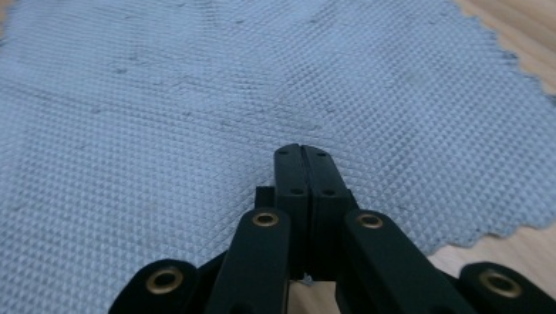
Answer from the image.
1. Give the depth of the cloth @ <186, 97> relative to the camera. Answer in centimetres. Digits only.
17.2
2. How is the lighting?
Somewhat dim and soft
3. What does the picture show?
A black gripper with closed fingers is over a textured light blue cloth with zigzag edges, lying on a wood-grain surface.
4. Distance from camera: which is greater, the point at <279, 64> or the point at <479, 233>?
point at <279, 64>
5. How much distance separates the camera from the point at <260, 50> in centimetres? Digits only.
18.4
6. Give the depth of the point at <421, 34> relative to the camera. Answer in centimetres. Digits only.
17.8
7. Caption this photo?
Gripper above a light blue cloth
